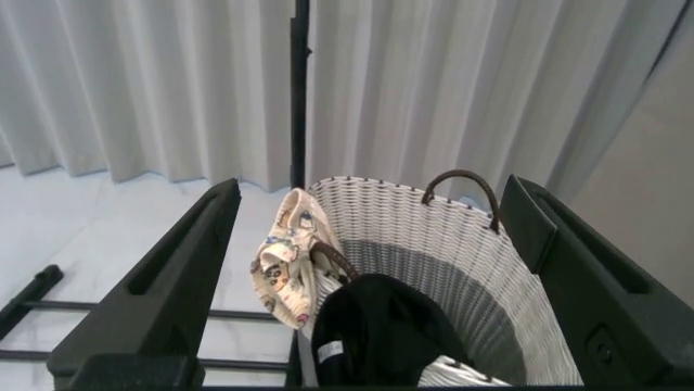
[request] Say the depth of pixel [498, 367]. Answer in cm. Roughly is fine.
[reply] 60 centimeters.
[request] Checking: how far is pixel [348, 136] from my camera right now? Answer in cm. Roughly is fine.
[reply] 136 centimeters.
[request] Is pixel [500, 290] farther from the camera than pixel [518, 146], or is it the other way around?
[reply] Pixel [518, 146].
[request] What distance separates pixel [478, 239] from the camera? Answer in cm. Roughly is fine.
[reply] 63 centimeters.
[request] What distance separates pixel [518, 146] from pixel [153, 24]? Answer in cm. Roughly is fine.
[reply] 141 centimeters.
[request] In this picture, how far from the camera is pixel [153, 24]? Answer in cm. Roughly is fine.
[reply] 117 centimeters.
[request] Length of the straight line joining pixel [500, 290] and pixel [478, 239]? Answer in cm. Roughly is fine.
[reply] 9 centimeters.
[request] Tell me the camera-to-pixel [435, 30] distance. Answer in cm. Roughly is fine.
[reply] 116 centimeters.
